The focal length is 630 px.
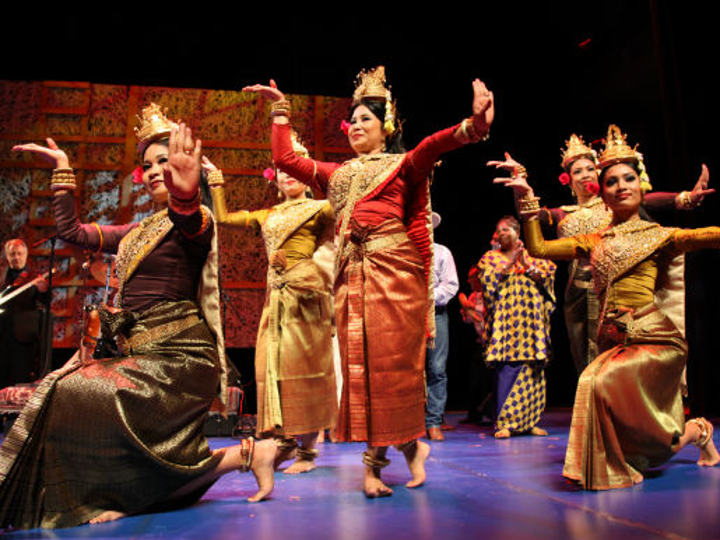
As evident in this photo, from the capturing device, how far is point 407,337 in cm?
265

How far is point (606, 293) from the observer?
3.12 metres

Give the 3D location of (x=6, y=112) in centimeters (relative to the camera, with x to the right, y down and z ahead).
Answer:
(-409, -182, 726)

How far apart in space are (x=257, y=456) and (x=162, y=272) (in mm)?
802

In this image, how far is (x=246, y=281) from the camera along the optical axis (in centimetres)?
741

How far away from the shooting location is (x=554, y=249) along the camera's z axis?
10.5 feet

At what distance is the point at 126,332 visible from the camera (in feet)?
7.74

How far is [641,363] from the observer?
9.20 feet

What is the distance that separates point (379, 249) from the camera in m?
2.70

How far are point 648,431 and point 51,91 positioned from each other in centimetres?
735

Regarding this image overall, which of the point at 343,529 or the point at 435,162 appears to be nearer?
the point at 343,529

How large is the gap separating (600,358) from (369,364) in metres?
1.11

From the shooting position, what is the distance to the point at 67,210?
259 centimetres

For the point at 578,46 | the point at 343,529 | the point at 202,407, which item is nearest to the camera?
the point at 343,529

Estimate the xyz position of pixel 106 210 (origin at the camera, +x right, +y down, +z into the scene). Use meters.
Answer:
(-2.94, -0.69, 7.29)

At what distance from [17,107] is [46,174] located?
851 mm

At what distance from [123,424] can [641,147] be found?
622 centimetres

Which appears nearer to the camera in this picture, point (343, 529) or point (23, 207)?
point (343, 529)

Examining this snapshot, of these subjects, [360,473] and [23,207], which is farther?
[23,207]

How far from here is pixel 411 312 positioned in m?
2.69

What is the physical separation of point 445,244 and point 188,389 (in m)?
5.73

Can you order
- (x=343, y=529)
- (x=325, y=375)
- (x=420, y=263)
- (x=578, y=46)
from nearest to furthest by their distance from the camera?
1. (x=343, y=529)
2. (x=420, y=263)
3. (x=325, y=375)
4. (x=578, y=46)

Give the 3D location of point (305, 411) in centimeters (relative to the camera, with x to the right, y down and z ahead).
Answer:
(-29, 75, 333)
